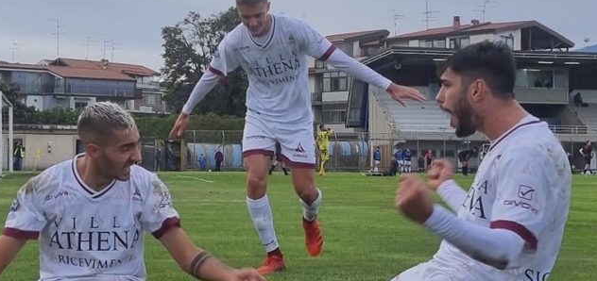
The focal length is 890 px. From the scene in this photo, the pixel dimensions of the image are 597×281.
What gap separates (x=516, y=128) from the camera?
380 cm

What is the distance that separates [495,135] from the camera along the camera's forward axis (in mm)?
3883

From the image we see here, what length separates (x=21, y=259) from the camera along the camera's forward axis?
30.0 feet

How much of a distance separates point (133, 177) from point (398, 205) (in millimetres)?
2052

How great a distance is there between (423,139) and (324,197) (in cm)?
4041

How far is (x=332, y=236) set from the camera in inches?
479

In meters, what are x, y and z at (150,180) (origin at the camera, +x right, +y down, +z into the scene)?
(-0.80, 0.22, 4.81)

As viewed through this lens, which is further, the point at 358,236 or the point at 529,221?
the point at 358,236

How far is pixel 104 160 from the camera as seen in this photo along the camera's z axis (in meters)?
4.56

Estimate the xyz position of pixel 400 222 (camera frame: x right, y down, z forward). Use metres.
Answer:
(1.72, 1.37, 14.91)

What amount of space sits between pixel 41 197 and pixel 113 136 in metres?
0.54

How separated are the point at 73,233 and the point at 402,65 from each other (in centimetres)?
6580

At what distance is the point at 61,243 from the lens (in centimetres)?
466

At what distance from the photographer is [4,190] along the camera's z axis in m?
26.0

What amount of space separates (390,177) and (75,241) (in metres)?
37.2

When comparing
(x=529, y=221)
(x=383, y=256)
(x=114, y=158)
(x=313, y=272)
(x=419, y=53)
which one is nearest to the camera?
(x=529, y=221)

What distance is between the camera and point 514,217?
346 cm

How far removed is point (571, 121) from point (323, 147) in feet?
120

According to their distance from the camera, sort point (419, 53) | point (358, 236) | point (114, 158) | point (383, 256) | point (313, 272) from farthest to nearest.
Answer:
point (419, 53) > point (358, 236) > point (383, 256) > point (313, 272) > point (114, 158)

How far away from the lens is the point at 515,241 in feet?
11.1

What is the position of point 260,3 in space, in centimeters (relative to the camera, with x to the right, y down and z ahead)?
(-33, -118, 766)

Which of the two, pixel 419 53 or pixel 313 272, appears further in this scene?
pixel 419 53

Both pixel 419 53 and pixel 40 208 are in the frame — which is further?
pixel 419 53
